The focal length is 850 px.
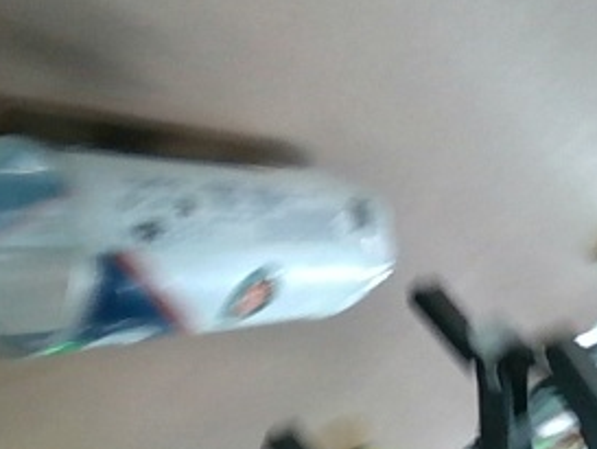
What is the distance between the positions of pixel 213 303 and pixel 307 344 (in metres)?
0.32

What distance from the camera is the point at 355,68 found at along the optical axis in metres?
0.43

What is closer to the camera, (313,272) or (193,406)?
(313,272)

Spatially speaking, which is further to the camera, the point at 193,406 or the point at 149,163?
the point at 193,406

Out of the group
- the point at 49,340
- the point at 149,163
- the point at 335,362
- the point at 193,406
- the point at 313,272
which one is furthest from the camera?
the point at 335,362

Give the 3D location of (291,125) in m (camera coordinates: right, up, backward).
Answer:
(-0.002, 0.046, -0.426)

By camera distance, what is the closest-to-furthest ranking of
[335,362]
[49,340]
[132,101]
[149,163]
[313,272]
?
1. [49,340]
2. [149,163]
3. [132,101]
4. [313,272]
5. [335,362]

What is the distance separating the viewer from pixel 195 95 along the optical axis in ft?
1.20

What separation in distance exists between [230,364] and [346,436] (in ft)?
1.20

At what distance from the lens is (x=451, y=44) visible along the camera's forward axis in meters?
0.47

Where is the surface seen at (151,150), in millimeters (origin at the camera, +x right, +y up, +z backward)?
(-61, 30, -371)

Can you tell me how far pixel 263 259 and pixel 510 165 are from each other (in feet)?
1.19

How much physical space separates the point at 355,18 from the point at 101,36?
0.13 meters

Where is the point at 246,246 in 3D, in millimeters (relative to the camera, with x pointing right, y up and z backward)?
(-20, -9, -335)

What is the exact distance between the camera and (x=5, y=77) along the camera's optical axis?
298mm

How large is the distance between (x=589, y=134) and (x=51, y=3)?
54.0 centimetres

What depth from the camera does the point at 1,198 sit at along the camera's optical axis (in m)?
0.27

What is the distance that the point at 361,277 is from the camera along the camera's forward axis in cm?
40.7

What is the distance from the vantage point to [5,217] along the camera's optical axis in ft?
0.89

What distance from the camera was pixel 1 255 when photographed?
0.884 feet

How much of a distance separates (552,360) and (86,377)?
9.77 inches

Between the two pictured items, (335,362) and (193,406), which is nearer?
(193,406)

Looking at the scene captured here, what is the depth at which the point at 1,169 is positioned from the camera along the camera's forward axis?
10.88 inches
